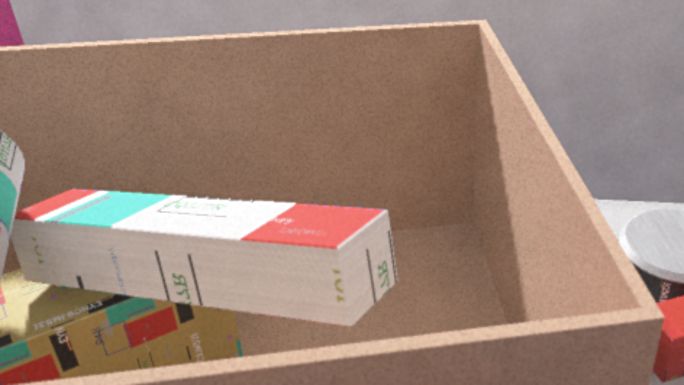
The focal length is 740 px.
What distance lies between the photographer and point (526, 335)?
0.252m

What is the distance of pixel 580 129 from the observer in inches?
33.66

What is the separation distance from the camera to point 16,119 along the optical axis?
52.2 cm

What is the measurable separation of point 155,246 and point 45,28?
0.646 m

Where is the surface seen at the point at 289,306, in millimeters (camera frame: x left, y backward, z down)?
(23, -340, 51)

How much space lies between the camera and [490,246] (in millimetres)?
527

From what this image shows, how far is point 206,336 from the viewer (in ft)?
1.528

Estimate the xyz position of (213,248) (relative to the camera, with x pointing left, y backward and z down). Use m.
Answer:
(0.057, -0.351, 0.026)

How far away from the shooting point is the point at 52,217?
41.1cm

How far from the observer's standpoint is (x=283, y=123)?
533mm

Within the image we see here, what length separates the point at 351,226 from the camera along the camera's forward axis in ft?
1.093

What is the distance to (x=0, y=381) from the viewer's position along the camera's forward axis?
413 mm

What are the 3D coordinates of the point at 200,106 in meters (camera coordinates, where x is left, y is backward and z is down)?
(0.093, -0.523, -0.058)
